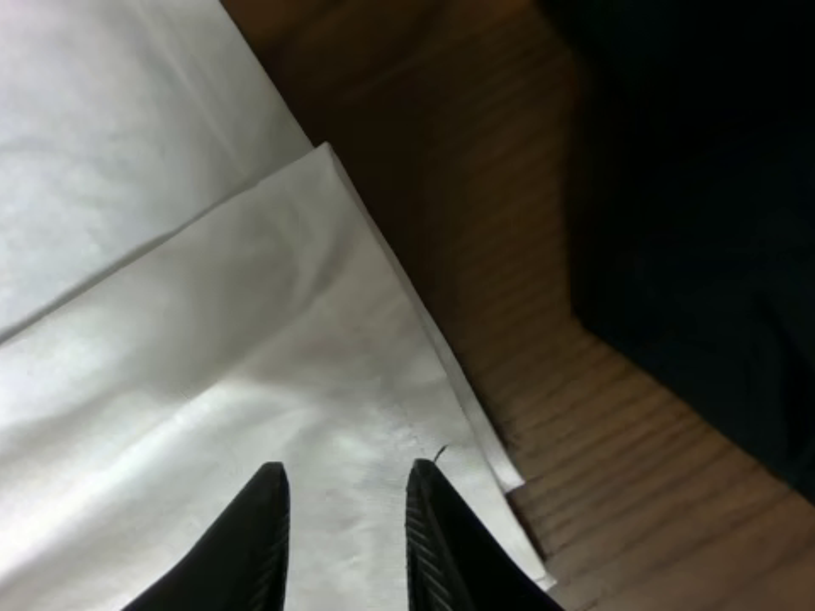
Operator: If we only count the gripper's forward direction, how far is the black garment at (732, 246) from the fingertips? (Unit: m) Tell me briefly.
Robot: Looks like 0.032 m.
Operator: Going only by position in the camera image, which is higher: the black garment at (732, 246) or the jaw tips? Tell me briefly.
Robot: In the camera image, the black garment at (732, 246) appears higher than the jaw tips.
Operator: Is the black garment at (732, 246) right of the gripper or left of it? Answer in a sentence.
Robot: Pretty sure it's right.
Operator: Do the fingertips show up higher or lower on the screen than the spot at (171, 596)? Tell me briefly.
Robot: The fingertips are higher in the picture.
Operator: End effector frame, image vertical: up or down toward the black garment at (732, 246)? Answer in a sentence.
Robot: Move up in the image.
